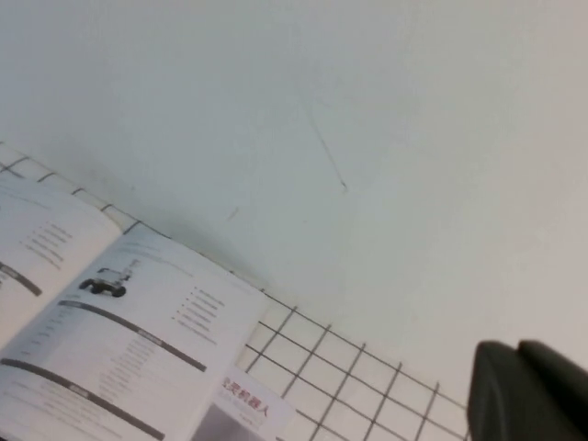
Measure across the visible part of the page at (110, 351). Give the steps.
True span ≈ 20.3 cm
Opposite edges: (43, 313), (208, 406)
Span in the image = √((208 − 43)² + (406 − 313)²) = 189 px
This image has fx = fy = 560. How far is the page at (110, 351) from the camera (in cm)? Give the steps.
Depth = focal length × true span / span in the image = 560 × 20.3 / 189 = 60.1 cm
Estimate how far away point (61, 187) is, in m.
0.75
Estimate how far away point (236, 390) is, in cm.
58.4
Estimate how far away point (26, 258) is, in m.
0.62
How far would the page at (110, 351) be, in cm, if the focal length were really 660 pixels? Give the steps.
Depth = focal length × true span / span in the image = 660 × 20.3 / 189 = 70.9 cm
